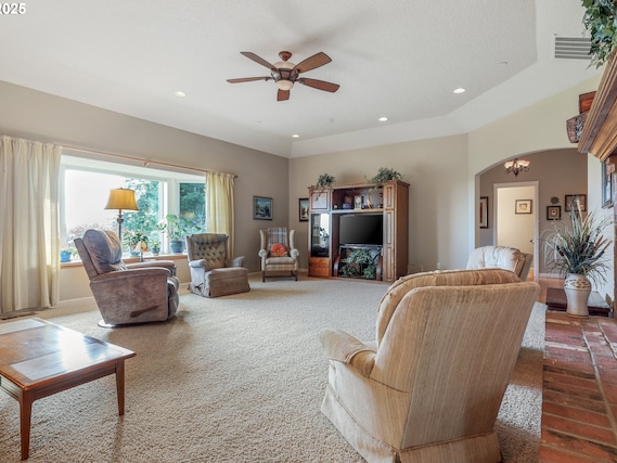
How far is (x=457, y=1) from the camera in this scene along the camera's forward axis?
8.94 feet

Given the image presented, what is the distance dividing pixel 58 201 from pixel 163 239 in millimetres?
1877

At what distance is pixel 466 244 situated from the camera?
5836 millimetres

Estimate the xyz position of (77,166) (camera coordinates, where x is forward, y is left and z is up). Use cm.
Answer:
(523, 360, 102)

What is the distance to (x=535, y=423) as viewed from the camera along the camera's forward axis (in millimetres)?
1689

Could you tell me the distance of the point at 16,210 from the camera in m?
4.13

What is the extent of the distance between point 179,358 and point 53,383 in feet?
3.84

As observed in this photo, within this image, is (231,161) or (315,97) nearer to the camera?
(315,97)

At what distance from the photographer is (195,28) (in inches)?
126

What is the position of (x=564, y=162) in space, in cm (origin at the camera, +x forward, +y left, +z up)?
(664, -547, 148)

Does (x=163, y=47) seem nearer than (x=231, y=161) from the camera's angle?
Yes

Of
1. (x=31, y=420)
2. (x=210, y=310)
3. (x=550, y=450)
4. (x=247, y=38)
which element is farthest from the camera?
(x=210, y=310)

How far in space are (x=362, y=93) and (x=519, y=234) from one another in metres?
5.70

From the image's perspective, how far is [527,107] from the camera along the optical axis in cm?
476

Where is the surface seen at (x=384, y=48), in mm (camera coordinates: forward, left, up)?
(3490, -835, 1999)

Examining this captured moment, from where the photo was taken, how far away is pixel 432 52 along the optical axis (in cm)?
355

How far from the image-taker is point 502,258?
2598mm

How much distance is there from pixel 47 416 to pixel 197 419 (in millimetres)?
849

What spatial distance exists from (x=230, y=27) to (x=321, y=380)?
3.26 m

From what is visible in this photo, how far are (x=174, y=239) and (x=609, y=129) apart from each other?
20.3 feet

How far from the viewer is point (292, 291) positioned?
17.7 ft

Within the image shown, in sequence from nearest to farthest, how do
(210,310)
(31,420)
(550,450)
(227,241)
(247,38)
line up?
(550,450), (31,420), (247,38), (210,310), (227,241)
